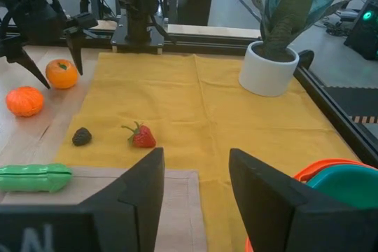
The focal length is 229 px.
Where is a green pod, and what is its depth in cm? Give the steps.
Location: (25, 176)
Endpoints: (26, 165), (26, 191)
Span in the image = 191 - 165 = 26 px
True span ~ 2.9 cm
Depth = focal length * true span / span in the image = 229 * 2.9 / 26 = 25.5 cm
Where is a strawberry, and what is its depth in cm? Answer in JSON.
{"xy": [140, 136], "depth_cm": 32.1}
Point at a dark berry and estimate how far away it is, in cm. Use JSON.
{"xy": [82, 136], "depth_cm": 32.3}
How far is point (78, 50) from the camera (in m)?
0.409
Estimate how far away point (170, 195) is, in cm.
27.9
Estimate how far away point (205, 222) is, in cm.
25.7
